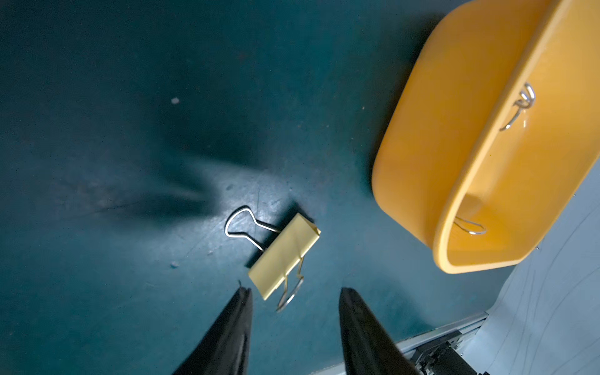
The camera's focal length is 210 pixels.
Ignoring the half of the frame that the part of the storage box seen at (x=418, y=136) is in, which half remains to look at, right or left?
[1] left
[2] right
1
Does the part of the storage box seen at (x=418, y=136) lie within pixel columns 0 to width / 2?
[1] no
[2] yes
1
